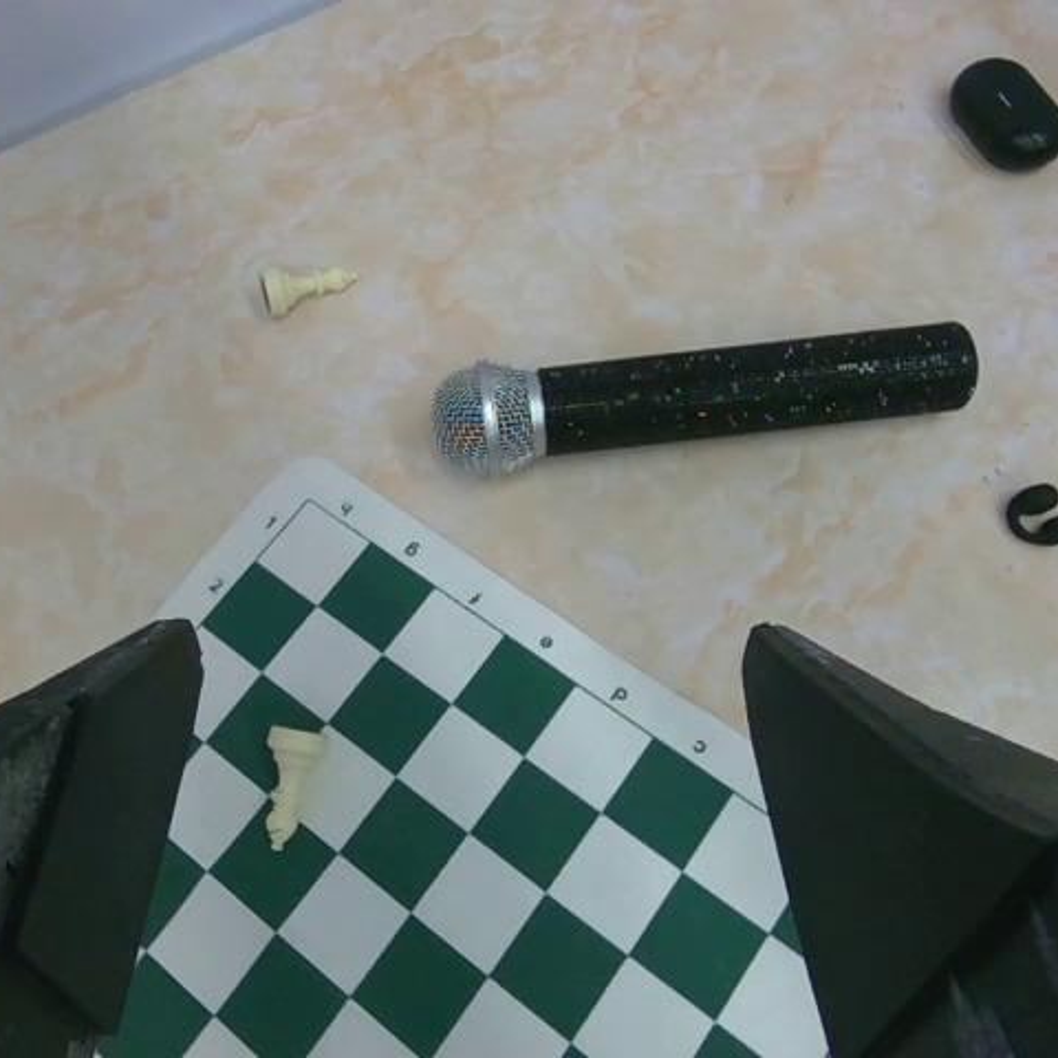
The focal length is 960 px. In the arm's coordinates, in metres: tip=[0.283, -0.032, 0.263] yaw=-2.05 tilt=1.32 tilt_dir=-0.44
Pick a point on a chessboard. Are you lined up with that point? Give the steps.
Chessboard: pixel (514, 902)
Going straight down, the gripper lands at: (542, 851)
Gap right in the image: about -0.010 m
Gap up in the image: about -0.019 m
Image right, in the arm's axes = (cos(yaw), sin(yaw)) = (cos(-2.05), sin(-2.05)) = (-0.461, -0.887)
Image up, in the arm's axes = (-sin(yaw), cos(yaw)) = (0.887, -0.461)
Move = gap right * image right + gap up * image up = -0.010 * (-0.461, -0.887) + (-0.019) * (0.887, -0.461) = (-0.012, 0.018) m
New position = tip + move = (0.283, -0.032) + (-0.012, 0.018) = (0.271, -0.014) m
Length of the move = sqrt((-0.012)^2 + 0.018^2) = 0.022 m
Lined up (within 0.02 m)? 0.022 >= 0.02, so no
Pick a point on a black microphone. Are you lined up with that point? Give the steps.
Black microphone: pixel (514, 417)
Going straight down, the gripper lands at: (542, 851)
Gap right in the image: about -0.004 m
Gap up in the image: about 0.166 m
Image right, in the arm's axes = (cos(yaw), sin(yaw)) = (cos(-2.05), sin(-2.05)) = (-0.461, -0.887)
Image up, in the arm's axes = (-sin(yaw), cos(yaw)) = (0.887, -0.461)
Move = gap right * image right + gap up * image up = -0.004 * (-0.461, -0.887) + 0.166 * (0.887, -0.461) = (0.149, -0.073) m
New position = tip + move = (0.283, -0.032) + (0.149, -0.073) = (0.432, -0.105) m
Length of the move = sqrt(0.149^2 + (-0.073)^2) = 0.166 m
Lined up (within 0.02 m)? 0.166 >= 0.02, so no
